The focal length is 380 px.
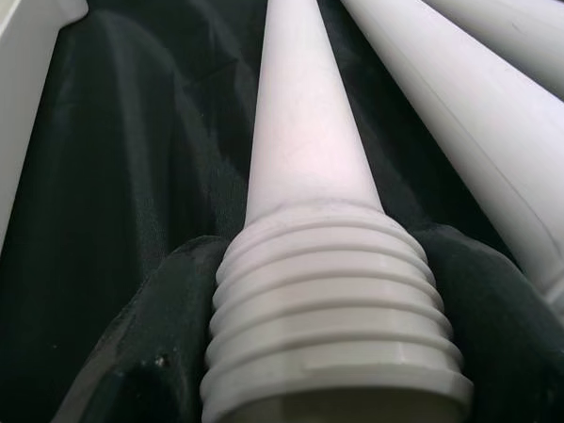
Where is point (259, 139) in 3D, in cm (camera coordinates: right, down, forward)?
(-0.6, -2.0, 10.5)

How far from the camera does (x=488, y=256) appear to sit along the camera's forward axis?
6.6 cm

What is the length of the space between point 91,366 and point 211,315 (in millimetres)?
20

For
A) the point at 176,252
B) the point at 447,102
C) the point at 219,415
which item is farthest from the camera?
the point at 447,102

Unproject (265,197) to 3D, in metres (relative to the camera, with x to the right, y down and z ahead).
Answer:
(-0.004, -0.003, 0.086)

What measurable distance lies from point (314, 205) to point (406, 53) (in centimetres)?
11.1

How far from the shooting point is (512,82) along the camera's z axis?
109mm

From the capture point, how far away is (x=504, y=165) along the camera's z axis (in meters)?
0.096

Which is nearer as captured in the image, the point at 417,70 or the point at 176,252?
the point at 176,252

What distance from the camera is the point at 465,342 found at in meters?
0.062

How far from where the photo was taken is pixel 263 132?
10.6 centimetres

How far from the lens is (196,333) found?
0.061 metres

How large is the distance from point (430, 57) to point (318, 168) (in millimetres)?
84

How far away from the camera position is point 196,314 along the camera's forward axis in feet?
0.205

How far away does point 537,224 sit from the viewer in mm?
82

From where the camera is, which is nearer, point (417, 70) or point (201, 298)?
point (201, 298)

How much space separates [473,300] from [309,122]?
58 millimetres

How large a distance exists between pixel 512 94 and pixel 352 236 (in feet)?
0.251

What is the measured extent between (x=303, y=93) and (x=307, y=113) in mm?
12

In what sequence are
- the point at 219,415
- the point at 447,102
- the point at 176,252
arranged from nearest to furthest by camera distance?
the point at 219,415 < the point at 176,252 < the point at 447,102

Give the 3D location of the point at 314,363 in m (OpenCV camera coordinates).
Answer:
(0.005, 0.021, 0.053)

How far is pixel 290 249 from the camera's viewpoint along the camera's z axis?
2.46 inches

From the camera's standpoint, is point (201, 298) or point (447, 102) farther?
point (447, 102)
